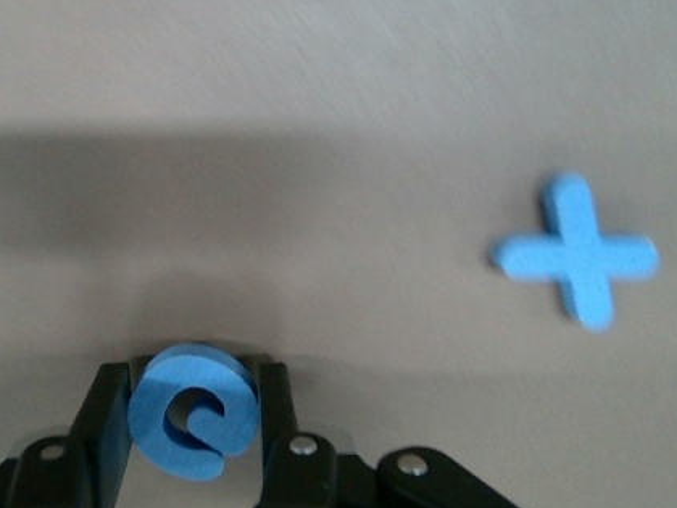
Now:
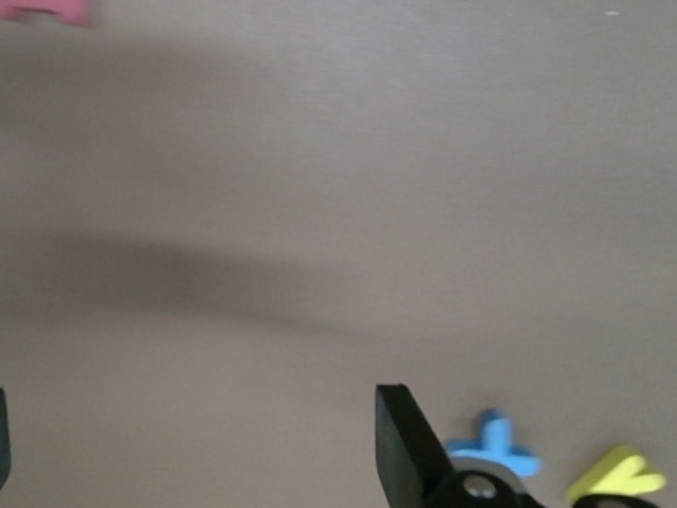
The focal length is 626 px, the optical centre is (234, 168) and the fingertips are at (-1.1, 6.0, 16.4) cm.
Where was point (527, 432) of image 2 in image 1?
[621, 208]
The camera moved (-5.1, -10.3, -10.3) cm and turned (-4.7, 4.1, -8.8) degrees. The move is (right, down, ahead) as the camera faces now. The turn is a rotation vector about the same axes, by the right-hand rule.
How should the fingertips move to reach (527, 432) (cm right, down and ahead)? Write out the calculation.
In image 1: (621, 208)
Lens distortion: small
Without the rotation = (621, 208) rotated by (4.7, -4.1, 8.8) degrees = (554, 209)
Shift in y = 209 − 432 = -223 px
Pixels from centre = 209 − 168 = 41 px
Depth = (focal length × move down − pixels from centre × move ahead) ÷ shift = (626 × (-10.3) − 41 × (-10.3)) ÷ (-223) = (-6447.8 − (-422.3)) ÷ (-223) = -6025.5 ÷ (-223) = 27.0 cm
Right of the camera ≈ 12.8 cm
Down from the camera ≈ 11.5 cm
Offset = (right, down, depth) − fingertips = (12.8, 11.5, 27.0) − (-1.1, 6.0, 16.4) = (13.9, 5.5, 10.6) cm
Between the fingers? no
